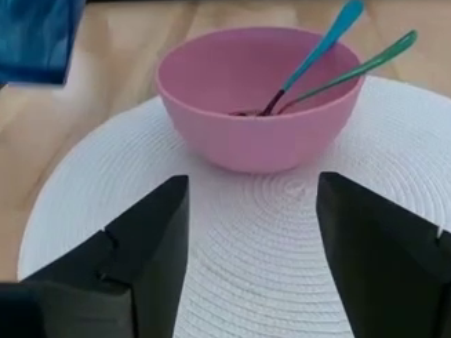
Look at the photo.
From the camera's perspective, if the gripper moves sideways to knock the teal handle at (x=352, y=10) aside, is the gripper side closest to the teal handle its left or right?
right
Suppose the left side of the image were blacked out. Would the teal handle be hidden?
no
